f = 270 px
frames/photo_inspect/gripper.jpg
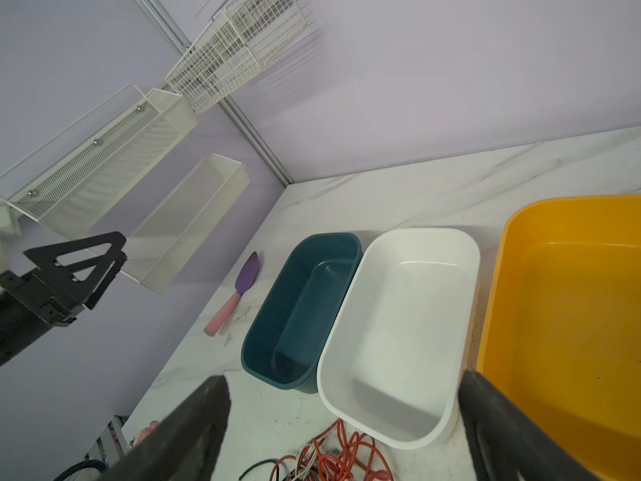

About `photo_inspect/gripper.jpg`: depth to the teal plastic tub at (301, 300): 52.5 centimeters
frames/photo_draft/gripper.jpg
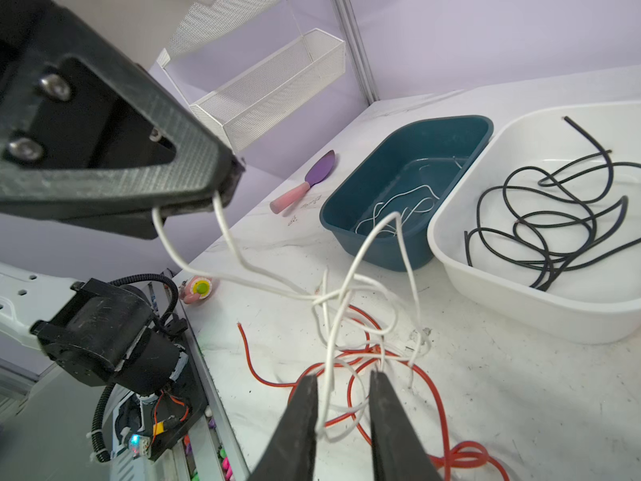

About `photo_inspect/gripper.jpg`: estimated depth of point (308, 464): 33.4 centimeters
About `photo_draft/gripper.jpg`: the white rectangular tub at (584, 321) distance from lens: 16.5 centimeters
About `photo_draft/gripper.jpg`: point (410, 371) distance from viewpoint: 23.8 centimeters
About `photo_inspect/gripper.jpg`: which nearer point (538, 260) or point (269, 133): point (538, 260)
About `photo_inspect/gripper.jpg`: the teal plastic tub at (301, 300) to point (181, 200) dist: 41.1 centimeters
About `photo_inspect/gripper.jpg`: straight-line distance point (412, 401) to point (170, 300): 63.8 centimeters
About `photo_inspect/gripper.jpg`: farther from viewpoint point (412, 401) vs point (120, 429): point (120, 429)
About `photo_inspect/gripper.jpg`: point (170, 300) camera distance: 72.5 centimeters
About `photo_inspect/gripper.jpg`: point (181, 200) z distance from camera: 70.4 centimeters
